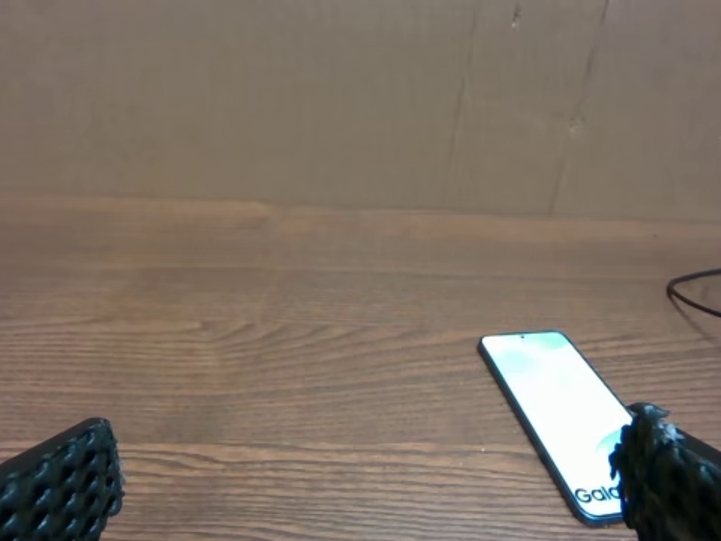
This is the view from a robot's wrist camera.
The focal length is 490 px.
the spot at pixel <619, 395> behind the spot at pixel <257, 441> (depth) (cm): 6.0
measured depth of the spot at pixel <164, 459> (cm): 27.9
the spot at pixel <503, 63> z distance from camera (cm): 55.2
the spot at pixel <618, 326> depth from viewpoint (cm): 43.3
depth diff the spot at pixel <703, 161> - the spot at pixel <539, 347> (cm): 24.0
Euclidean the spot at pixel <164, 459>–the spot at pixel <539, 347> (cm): 27.9
